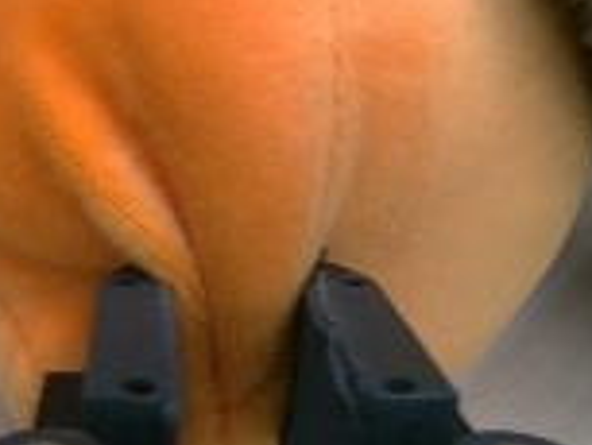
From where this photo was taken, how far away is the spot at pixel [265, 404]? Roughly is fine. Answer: 10 cm
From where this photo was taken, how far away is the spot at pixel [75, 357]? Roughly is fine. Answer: 10 cm
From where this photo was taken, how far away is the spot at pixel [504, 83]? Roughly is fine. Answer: 10 cm
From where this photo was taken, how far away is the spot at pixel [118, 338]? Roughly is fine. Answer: 8 cm
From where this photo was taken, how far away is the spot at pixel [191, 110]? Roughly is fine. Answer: 8 cm
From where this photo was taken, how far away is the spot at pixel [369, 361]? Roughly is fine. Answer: 8 cm
